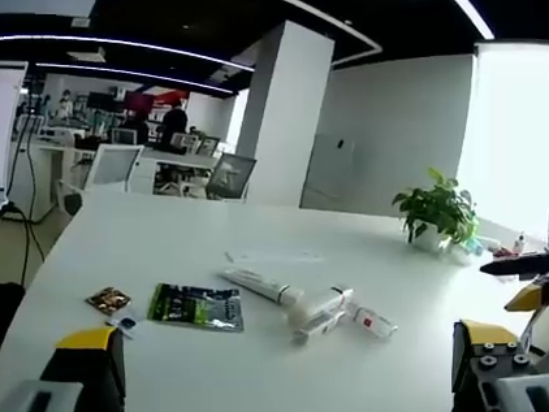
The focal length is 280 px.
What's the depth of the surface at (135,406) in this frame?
8.5in
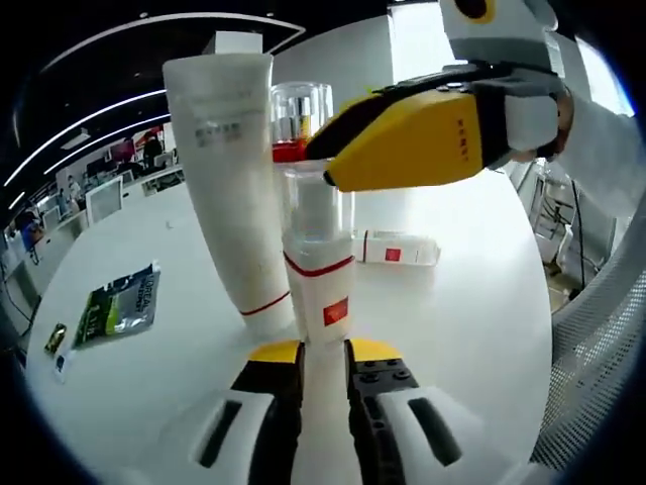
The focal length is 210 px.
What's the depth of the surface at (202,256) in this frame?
9.7in
